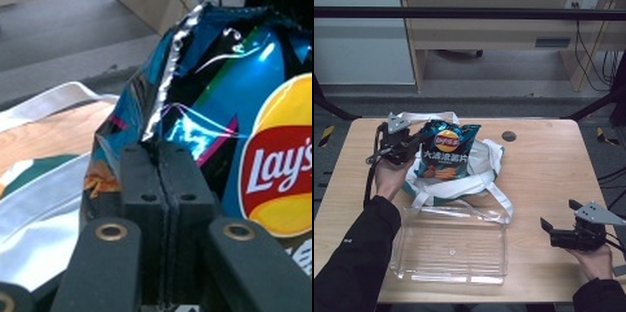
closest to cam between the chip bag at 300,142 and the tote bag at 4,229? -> The chip bag.
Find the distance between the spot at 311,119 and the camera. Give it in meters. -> 0.143m.
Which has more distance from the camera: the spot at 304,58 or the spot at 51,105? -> The spot at 51,105.
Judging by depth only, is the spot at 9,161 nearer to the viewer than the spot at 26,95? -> Yes.
